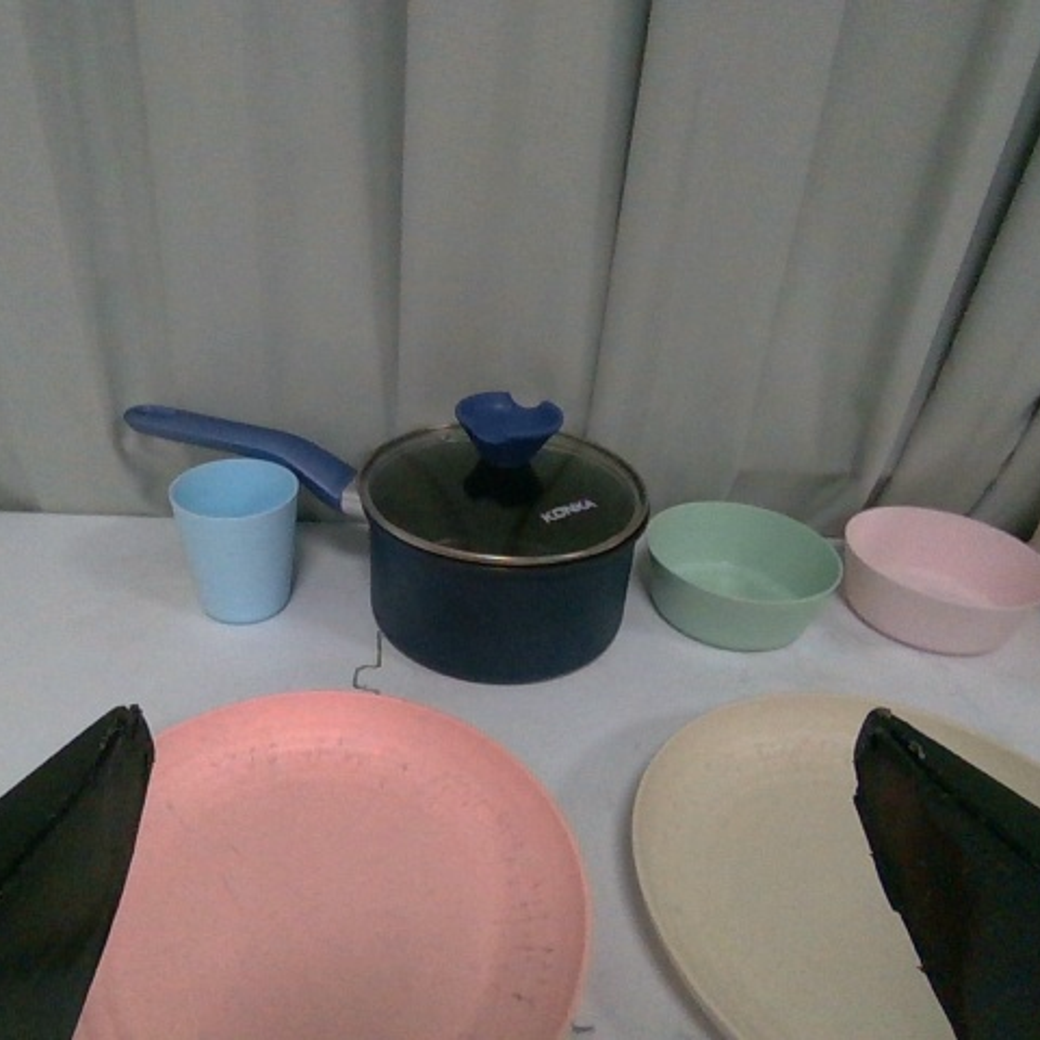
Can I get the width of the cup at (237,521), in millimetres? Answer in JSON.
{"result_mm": 65}
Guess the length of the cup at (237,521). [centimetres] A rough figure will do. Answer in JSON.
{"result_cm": 10}
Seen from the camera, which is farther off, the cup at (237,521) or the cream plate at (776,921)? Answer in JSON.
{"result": "cup"}
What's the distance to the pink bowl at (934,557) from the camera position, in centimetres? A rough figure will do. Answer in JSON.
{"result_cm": 61}
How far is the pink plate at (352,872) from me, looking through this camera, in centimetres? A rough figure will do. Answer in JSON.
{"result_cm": 38}
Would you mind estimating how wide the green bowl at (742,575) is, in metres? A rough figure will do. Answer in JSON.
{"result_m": 0.12}
